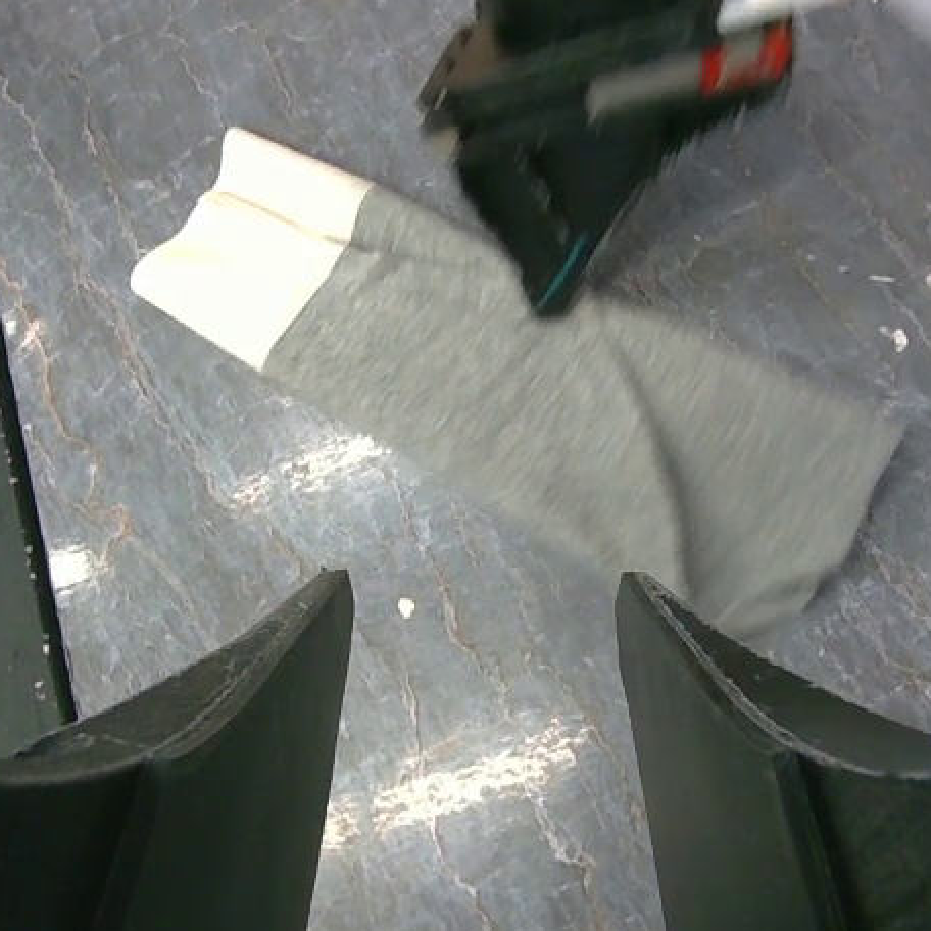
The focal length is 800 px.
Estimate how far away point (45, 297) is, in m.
0.360
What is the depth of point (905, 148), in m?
0.288
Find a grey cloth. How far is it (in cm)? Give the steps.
Location: (650, 450)
Edges: (317, 293), (850, 546)
Apparent size = √((850 − 317)² + (546 − 293)²) = 590 px
Actual size ≈ 22.7 cm
Distance from the camera = focal length × actual size ÷ apparent size = 800 × 22.7 ÷ 590 = 30.8 cm
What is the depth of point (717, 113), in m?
0.210
